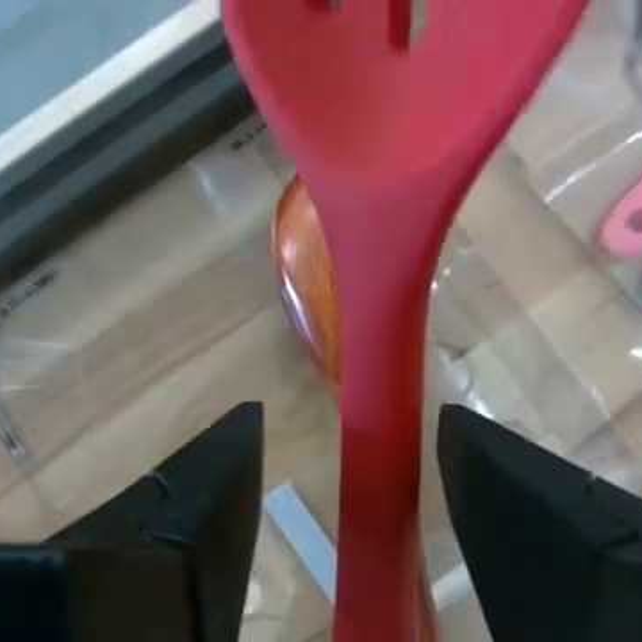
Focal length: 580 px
Input: How far do I need to slide sideways to line up with the red spatula at pixel (389, 113)? [millimetres] Use signs: + is right.
Output: +2
Input: How far is the red spatula at pixel (389, 113) from me, looking through this camera? [millimetres]
Output: 80
